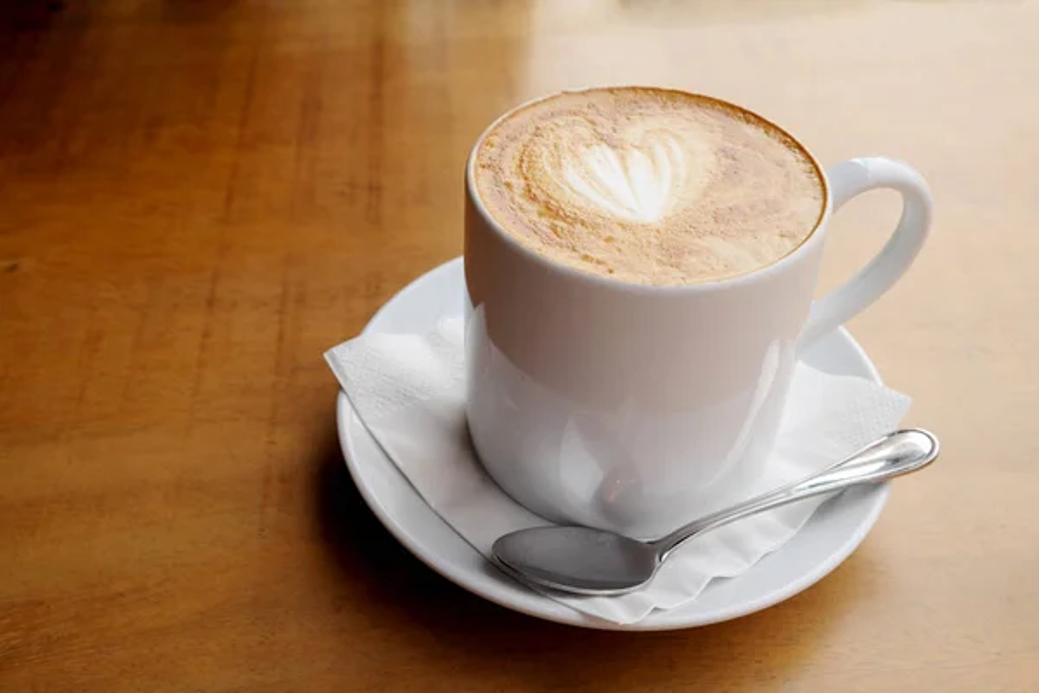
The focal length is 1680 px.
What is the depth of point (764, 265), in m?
0.398
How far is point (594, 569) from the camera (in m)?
0.409
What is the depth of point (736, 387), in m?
0.410
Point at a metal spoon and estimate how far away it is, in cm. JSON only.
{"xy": [646, 558], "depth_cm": 41.2}
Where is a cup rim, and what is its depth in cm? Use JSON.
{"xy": [625, 283], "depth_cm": 38.6}
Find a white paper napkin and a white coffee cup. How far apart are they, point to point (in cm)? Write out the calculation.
White paper napkin: at (482, 511), depth ≈ 43.2 cm
White coffee cup: at (651, 366), depth ≈ 39.8 cm
Gap across the image ≈ 5.6 cm
Depth gap = 43.2 - 39.8 = 3.4 cm
Total distance = sqrt(gap across the image^2 + depth gap^2) = sqrt(5.6^2 + 3.4^2) = 6.6 cm
